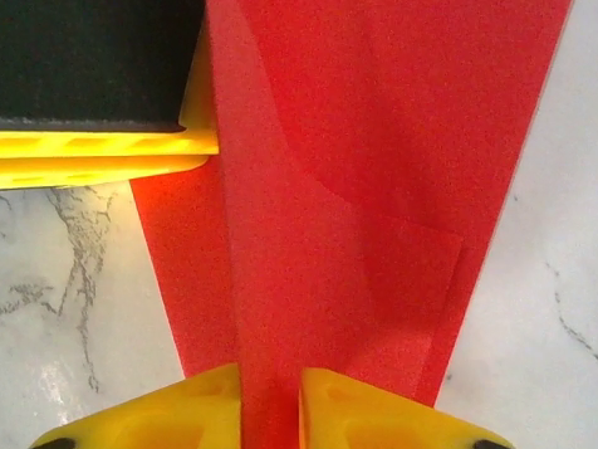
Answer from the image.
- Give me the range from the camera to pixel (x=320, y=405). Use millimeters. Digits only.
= 75
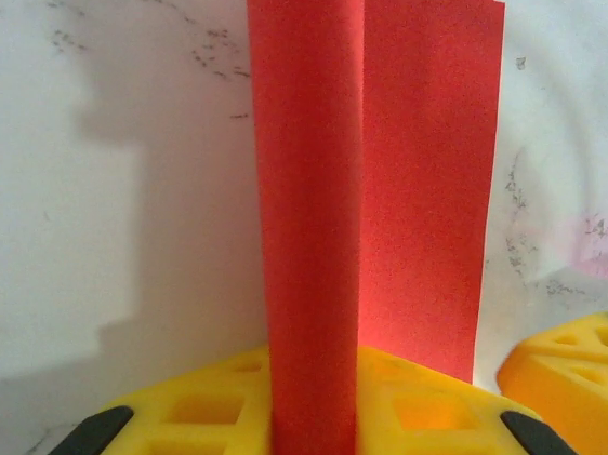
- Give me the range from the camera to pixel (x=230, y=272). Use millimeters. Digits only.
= 83
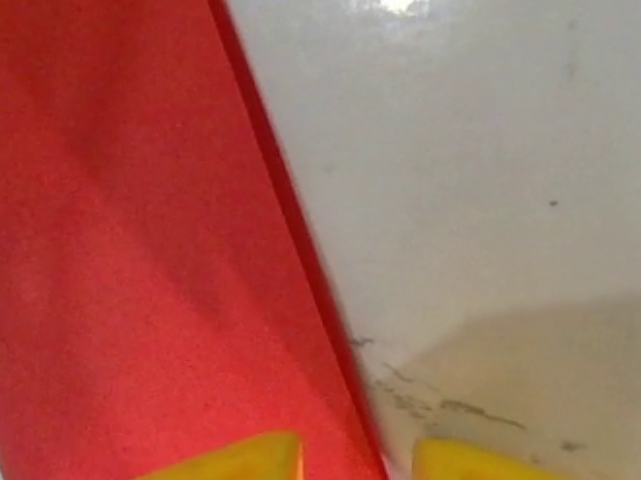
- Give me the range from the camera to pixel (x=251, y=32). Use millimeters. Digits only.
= 84
